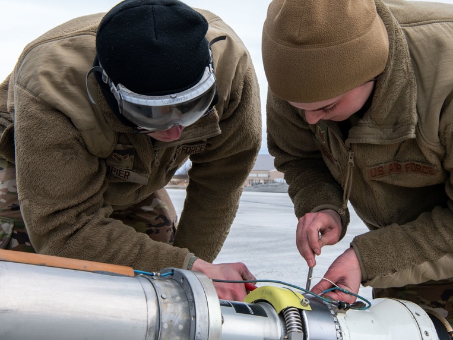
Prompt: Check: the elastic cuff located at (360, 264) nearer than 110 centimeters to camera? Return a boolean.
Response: False

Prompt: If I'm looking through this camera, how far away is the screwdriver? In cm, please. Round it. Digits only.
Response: 170

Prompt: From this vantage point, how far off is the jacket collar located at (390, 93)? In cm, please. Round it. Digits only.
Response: 159

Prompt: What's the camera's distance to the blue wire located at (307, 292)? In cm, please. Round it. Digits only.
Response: 153

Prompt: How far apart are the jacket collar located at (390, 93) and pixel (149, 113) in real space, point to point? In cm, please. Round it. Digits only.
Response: 43

